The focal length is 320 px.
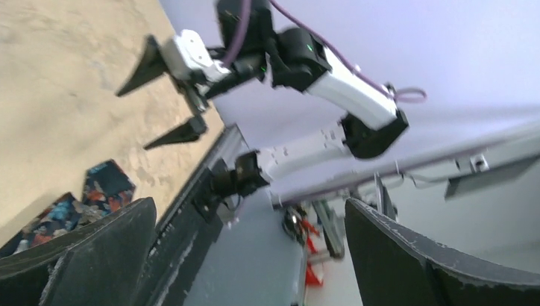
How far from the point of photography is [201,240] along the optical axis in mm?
668

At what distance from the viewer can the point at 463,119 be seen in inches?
34.82

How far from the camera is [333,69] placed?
471mm

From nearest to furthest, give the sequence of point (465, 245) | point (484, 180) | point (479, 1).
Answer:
point (479, 1) < point (484, 180) < point (465, 245)

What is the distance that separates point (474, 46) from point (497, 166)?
31.0 centimetres

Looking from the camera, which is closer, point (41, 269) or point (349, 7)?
point (41, 269)

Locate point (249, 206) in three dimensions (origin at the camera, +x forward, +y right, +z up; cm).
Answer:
(94.7, -6.1, -15.7)

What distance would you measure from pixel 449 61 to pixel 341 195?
0.491 metres

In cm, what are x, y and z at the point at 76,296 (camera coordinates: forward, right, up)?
(8.5, -5.2, -3.8)

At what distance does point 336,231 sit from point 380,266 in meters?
1.686

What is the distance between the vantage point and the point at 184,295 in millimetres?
574

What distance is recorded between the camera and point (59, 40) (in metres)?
0.500

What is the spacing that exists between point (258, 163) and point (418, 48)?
0.511 metres

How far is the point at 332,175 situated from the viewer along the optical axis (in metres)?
1.057

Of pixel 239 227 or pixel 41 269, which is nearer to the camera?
pixel 41 269

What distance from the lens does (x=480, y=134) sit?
0.894 m

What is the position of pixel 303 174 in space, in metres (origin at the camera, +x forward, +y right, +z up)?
(1.075, 0.109, -0.071)

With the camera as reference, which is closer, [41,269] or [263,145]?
[41,269]

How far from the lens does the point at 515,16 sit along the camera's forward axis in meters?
0.754

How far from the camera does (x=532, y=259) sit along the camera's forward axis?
107.39 inches

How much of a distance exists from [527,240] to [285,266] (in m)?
2.780

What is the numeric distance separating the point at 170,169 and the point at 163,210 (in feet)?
0.308

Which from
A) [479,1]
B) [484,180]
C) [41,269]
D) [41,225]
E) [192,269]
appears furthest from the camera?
[484,180]
